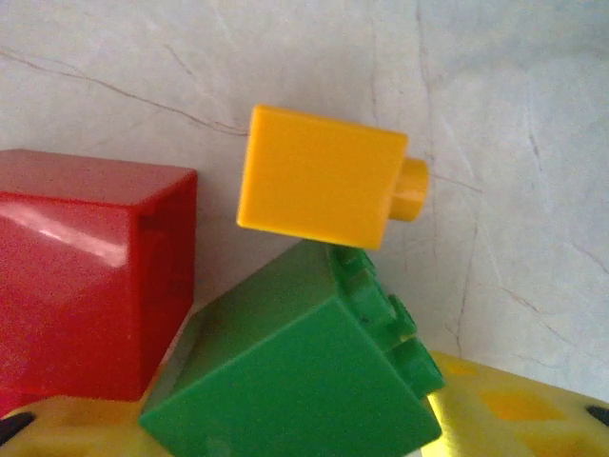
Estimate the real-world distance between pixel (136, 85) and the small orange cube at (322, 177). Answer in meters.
The straight-line distance between pixel (136, 85) and the small orange cube at (322, 177) is 0.048 m.
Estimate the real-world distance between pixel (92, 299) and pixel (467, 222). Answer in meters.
The straight-line distance between pixel (92, 299) and pixel (467, 222) is 0.072 m.
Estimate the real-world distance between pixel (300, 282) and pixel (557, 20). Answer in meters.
The straight-line distance between pixel (300, 282) and pixel (557, 20) is 0.067 m.
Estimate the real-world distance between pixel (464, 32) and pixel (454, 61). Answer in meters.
The straight-line distance between pixel (464, 32) and pixel (454, 61) is 0.005 m.
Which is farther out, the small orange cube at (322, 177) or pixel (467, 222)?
In this photo, of the small orange cube at (322, 177) and pixel (467, 222), the more distant one is pixel (467, 222).
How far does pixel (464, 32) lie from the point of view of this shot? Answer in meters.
Pixel (464, 32) appears at a camera distance of 0.069 m.
